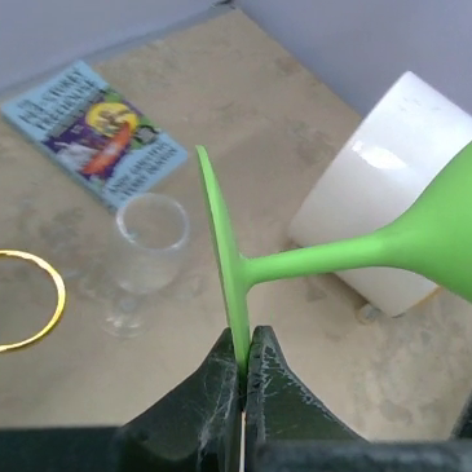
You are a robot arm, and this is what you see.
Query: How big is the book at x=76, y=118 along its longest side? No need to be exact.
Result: 197 mm
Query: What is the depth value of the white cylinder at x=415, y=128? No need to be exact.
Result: 506 mm
